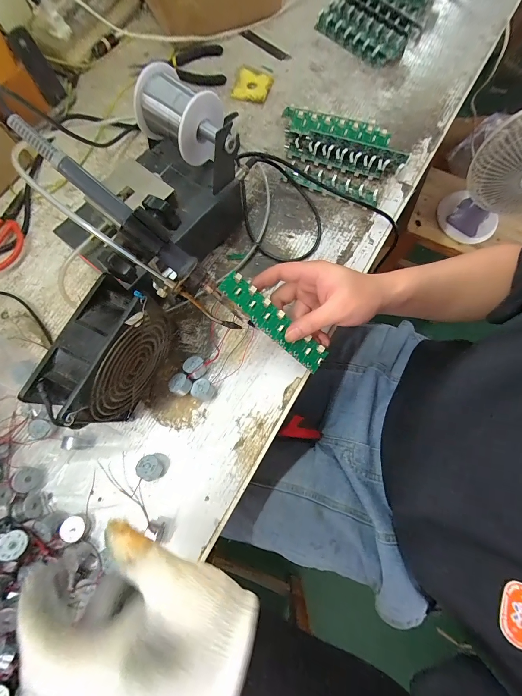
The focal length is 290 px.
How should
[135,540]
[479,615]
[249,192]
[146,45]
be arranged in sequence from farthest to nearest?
[146,45]
[249,192]
[479,615]
[135,540]

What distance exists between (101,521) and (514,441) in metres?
0.405

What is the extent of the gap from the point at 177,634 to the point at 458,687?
0.774 feet

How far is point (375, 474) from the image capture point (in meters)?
0.408

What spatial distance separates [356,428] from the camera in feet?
1.358

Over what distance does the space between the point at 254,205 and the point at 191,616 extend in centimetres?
42.4

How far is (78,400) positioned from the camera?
9.18 inches

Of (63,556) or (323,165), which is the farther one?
(323,165)

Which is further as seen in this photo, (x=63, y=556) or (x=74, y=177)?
(x=63, y=556)

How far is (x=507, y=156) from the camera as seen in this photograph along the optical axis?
517 millimetres

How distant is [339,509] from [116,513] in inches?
10.64

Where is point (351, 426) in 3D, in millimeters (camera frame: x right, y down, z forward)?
(130, 113, 420)

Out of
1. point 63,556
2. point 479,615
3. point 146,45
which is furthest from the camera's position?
point 146,45

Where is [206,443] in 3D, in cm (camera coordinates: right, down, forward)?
(-6.1, 10.7, 32.5)

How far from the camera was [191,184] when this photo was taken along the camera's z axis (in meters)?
0.331

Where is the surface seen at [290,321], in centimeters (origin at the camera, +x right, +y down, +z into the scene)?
(3.2, -2.9, 31.7)

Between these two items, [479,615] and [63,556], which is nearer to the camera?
[479,615]

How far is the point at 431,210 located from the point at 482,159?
19.8 cm

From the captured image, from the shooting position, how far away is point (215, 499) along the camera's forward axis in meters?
0.312

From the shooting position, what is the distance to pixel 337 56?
45.4 cm

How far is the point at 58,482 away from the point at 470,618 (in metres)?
0.406

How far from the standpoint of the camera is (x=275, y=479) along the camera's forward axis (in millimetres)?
403

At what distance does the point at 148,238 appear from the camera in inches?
8.80
